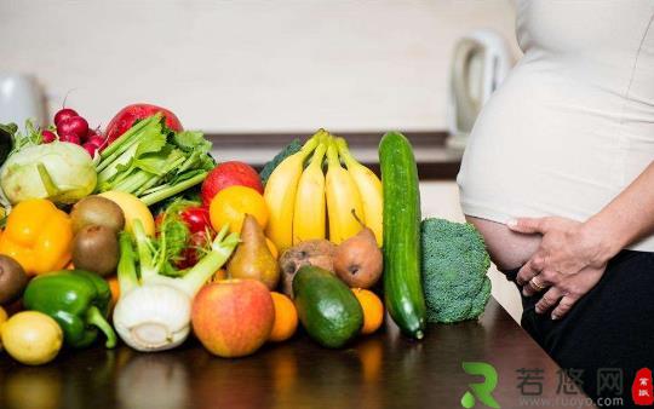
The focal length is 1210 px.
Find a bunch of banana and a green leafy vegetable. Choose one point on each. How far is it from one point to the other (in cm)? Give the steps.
Bunch of banana: at (322, 195), depth ≈ 138.2 cm
Green leafy vegetable: at (154, 161), depth ≈ 144.7 cm
Gap in the image plane ≈ 20.6 cm
Depth gap = 144.7 - 138.2 = 6.5 cm
Straight-line distance = √(gap in the image plane² + depth gap²) = √(20.6² + 6.5²) = 21.6 cm
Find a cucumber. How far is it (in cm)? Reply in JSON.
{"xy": [401, 236], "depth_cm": 128.9}
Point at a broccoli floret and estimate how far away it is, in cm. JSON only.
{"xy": [454, 271], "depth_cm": 130.0}
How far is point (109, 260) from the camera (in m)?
1.235
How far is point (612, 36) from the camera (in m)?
1.394
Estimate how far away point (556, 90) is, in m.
1.441
